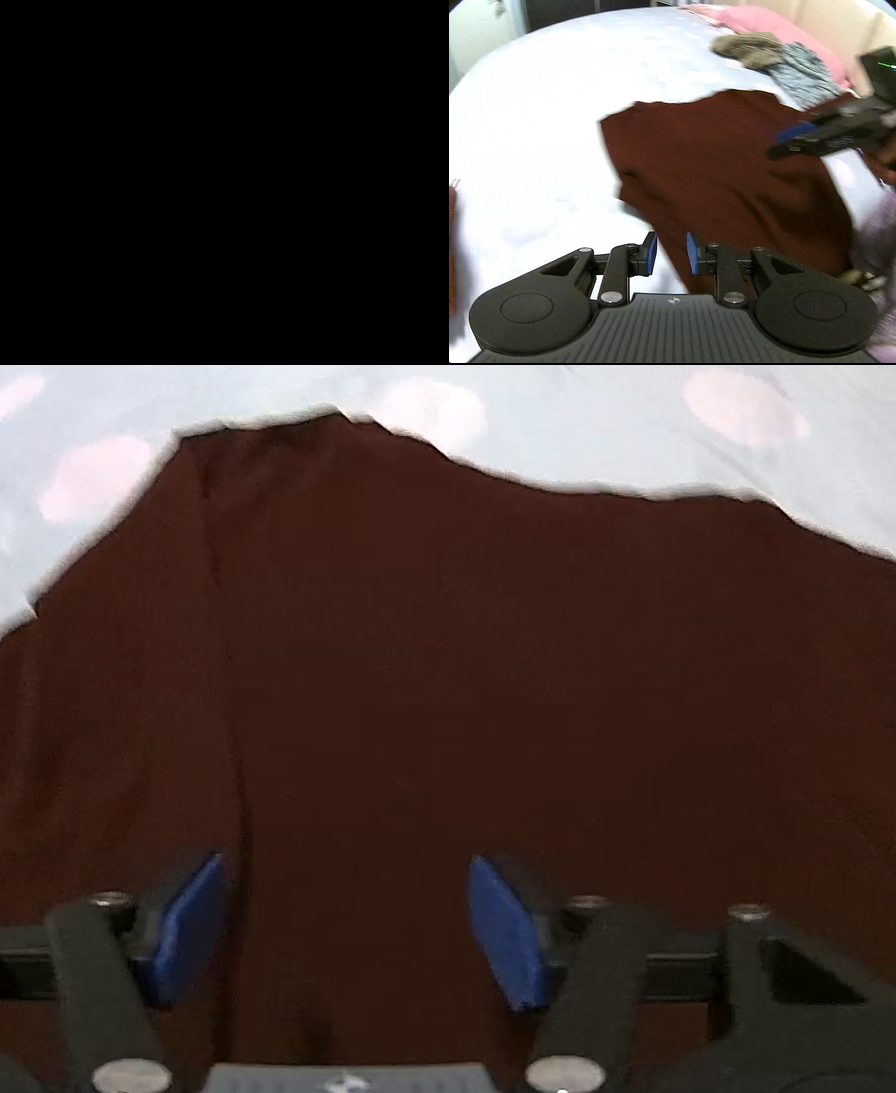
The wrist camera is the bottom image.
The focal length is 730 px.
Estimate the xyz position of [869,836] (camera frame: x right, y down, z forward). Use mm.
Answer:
(142, 37, 217)

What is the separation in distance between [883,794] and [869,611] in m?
0.07

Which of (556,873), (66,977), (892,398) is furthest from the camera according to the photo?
(892,398)

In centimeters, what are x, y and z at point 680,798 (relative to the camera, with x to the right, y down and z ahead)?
(7.8, 2.4, 23.8)

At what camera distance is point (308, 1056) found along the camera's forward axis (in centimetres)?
21.1

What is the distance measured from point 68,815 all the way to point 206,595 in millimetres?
109

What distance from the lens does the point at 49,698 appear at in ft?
0.92

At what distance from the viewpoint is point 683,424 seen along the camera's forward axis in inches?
13.74

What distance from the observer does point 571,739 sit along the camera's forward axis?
0.26 meters

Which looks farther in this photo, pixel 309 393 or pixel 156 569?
pixel 309 393

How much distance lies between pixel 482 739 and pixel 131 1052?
0.21 metres

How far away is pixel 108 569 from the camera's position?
0.31 metres

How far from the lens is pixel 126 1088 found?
0.05 m

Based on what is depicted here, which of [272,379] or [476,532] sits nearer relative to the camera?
[476,532]

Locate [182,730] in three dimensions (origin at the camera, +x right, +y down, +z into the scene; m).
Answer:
(-0.101, 0.001, 0.269)

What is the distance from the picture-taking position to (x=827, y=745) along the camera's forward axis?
23.5cm

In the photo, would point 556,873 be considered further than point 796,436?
No

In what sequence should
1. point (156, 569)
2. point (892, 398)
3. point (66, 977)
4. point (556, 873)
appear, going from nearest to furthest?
point (66, 977) < point (556, 873) < point (156, 569) < point (892, 398)

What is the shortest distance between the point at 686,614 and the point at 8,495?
387mm

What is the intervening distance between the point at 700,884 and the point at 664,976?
0.15 m

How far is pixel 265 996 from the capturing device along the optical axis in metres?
0.22

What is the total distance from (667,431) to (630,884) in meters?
0.24

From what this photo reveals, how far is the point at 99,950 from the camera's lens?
76mm
